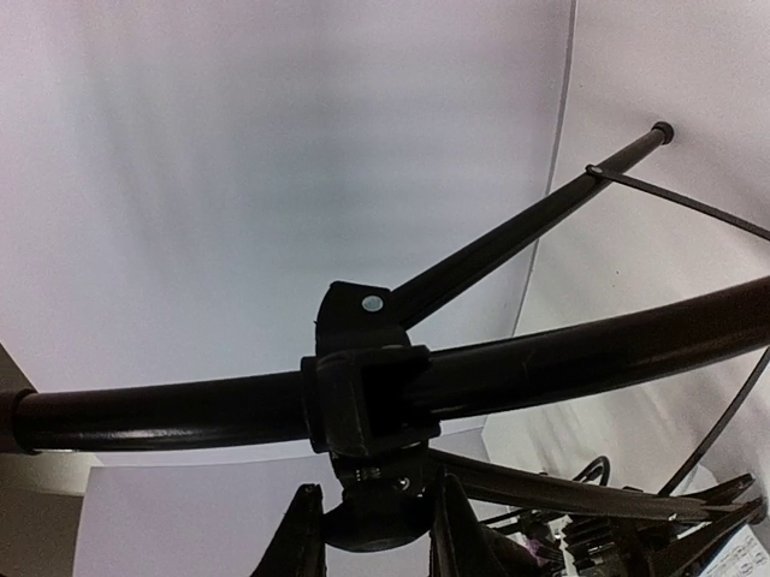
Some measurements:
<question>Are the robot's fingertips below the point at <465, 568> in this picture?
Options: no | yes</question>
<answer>no</answer>
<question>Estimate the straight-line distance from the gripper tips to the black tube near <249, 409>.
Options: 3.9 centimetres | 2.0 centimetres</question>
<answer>3.9 centimetres</answer>
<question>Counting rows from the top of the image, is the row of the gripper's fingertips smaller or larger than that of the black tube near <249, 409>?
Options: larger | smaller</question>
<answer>larger</answer>
